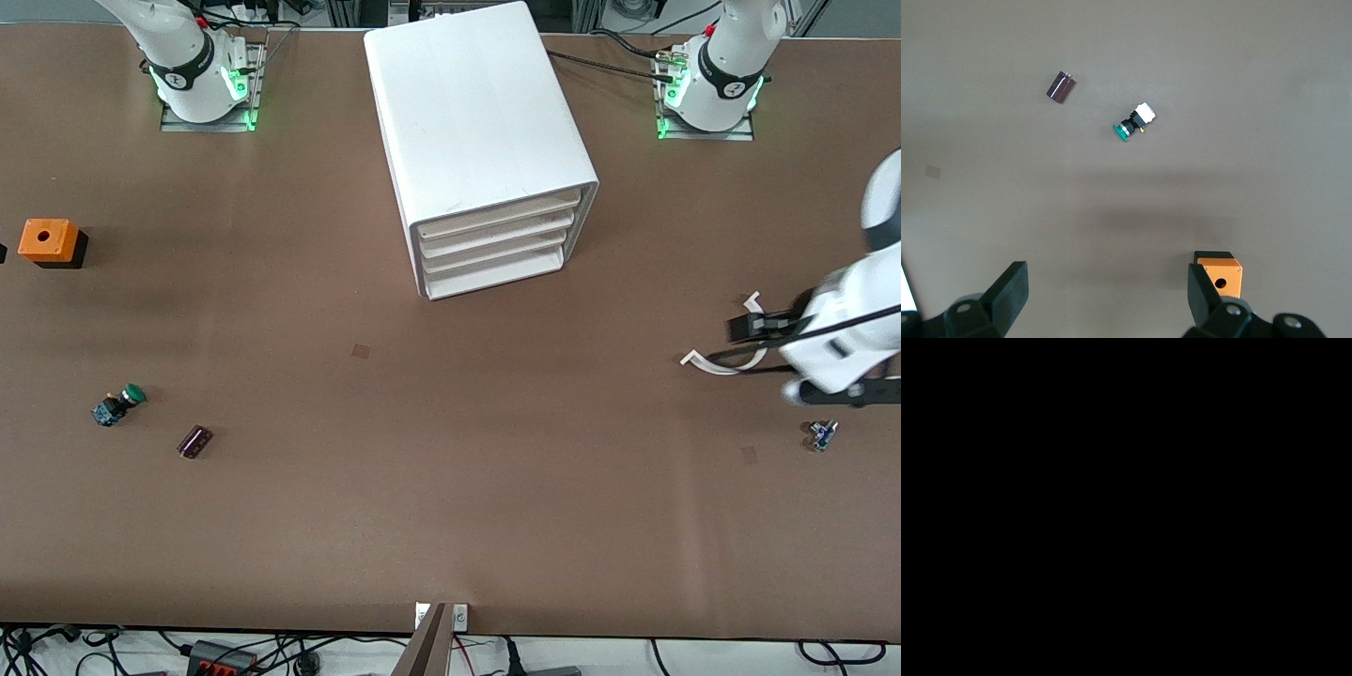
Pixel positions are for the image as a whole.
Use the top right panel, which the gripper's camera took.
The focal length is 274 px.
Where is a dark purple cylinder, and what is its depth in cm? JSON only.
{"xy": [1061, 86], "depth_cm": 49.7}
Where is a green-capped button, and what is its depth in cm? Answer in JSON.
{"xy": [1134, 123], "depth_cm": 50.7}
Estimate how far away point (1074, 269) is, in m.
0.58
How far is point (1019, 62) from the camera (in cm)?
51.4
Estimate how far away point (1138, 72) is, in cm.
51.3
